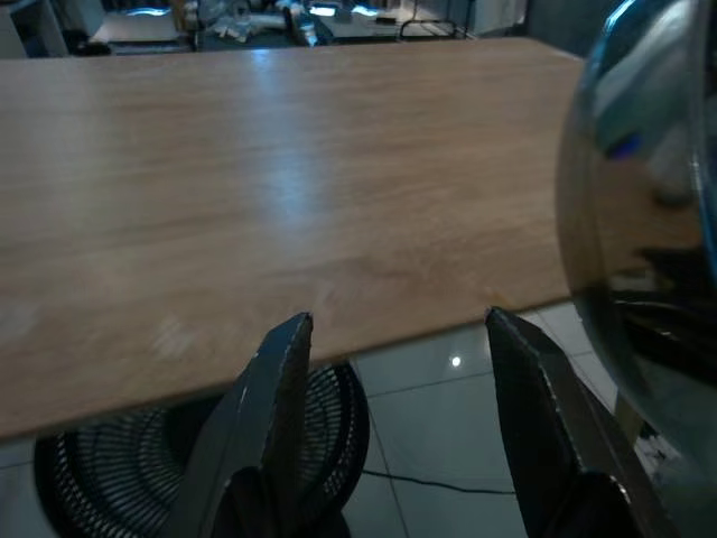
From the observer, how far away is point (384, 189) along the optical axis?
340 millimetres

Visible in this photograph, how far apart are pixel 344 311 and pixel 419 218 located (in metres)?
0.103

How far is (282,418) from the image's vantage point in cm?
7.6

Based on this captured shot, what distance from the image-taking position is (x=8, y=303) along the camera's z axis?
9.26 inches

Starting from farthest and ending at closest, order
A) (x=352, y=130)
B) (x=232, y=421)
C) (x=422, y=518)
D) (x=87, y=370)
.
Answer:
(x=422, y=518)
(x=352, y=130)
(x=87, y=370)
(x=232, y=421)

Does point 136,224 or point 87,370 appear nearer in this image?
point 87,370

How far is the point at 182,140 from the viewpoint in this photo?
0.395 meters

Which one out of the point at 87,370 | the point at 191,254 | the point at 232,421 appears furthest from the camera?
the point at 191,254

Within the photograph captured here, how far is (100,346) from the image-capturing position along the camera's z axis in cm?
21.5

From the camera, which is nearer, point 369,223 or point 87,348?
point 87,348

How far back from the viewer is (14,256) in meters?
0.264

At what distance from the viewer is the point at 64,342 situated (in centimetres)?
21.6

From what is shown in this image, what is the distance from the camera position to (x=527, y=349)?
0.086 m

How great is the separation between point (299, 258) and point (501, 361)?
18.9cm

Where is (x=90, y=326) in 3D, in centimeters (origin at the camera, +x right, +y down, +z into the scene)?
(-13.4, 2.9, 22.4)

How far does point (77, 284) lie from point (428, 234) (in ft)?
0.675

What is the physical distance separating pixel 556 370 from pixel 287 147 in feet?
1.147

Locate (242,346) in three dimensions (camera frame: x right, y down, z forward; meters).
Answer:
(-0.057, 0.038, 0.218)

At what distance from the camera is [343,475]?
0.533 meters

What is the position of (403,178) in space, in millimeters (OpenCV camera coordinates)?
(32, -68, 354)

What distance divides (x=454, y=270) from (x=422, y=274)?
20 mm
